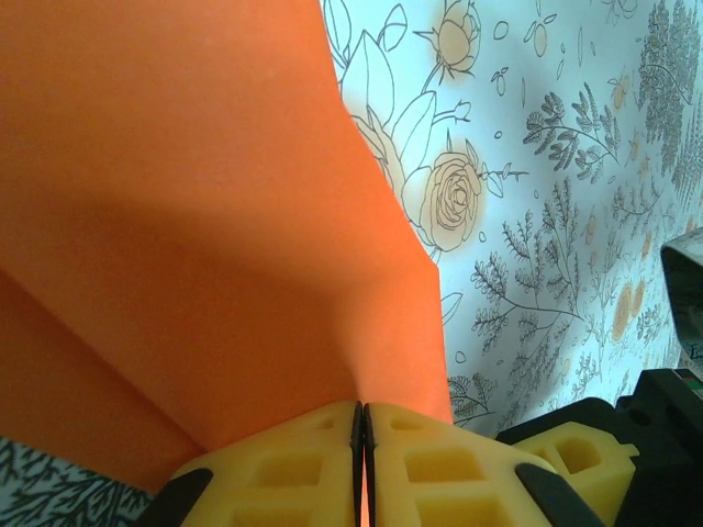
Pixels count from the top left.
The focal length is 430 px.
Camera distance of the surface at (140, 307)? 2.4 in
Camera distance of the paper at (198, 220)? 2.5 in
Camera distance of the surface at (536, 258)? 6.2 in
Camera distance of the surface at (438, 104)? 4.0 in
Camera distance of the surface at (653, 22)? 8.4 in
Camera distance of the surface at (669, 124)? 10.9 in
